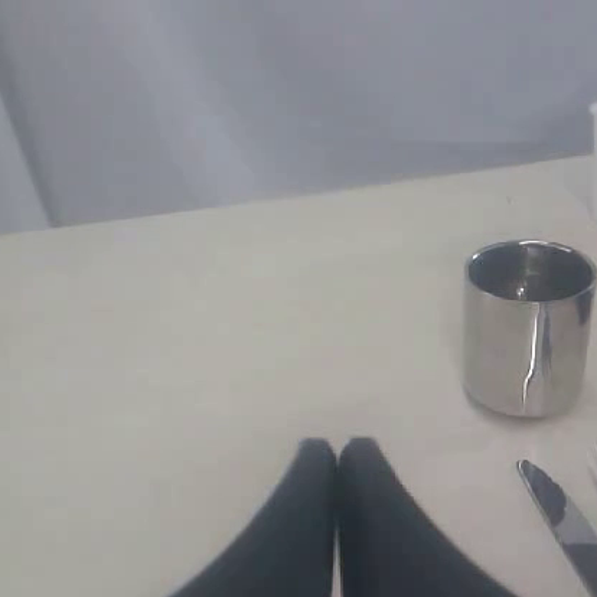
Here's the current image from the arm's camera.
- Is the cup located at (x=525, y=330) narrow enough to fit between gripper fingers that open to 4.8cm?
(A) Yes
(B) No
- B
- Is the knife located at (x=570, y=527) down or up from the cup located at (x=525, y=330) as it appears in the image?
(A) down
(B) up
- A
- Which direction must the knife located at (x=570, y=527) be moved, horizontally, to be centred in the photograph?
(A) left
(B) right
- A
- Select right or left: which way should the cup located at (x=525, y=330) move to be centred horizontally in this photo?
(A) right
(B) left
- B
